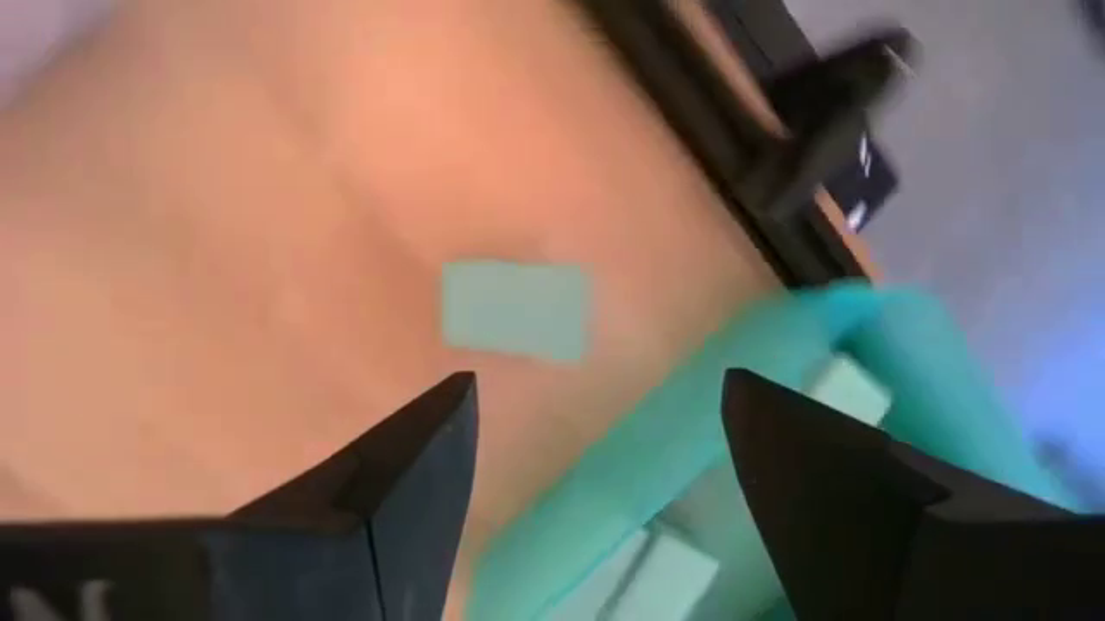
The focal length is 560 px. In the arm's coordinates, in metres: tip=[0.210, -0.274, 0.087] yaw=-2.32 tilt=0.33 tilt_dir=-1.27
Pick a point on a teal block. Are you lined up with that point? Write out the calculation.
Teal block: at (515, 307)
Spot straight below the gripper: (534, 345)
Offset right in the image ≈ -0.007 m
Offset up in the image ≈ 0.013 m
Image right, in the arm's axes = (cos(yaw), sin(yaw)) = (cos(-2.32), sin(-2.32)) = (-0.681, -0.732)
Image up, in the arm's axes = (-sin(yaw), cos(yaw)) = (0.732, -0.681)
Move = offset right × image right + offset up × image up = -0.007 × (-0.681, -0.732) + 0.013 × (0.732, -0.681) = (0.014, -0.004) m
Goal = tip + move = (0.210, -0.274) + (0.014, -0.004) = (0.224, -0.278) m
Length of the move = √(0.014² + (-0.004)²) = 0.015 m
Lined up (within 0.02 m)? 0.015 < 0.02, so yes
